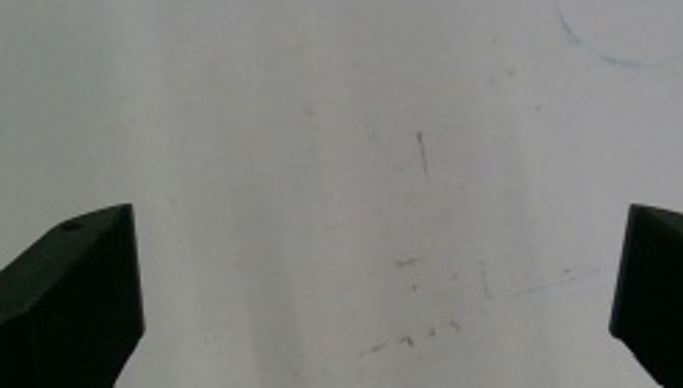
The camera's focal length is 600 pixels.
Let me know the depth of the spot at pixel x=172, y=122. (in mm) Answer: 197 millimeters
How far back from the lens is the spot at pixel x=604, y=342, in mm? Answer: 224 millimeters
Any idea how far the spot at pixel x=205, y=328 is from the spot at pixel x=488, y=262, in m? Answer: 0.102 meters
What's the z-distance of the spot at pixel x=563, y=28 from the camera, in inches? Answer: 8.9 inches
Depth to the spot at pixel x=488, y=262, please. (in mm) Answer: 217 millimeters
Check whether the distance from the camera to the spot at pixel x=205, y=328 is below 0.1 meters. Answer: No
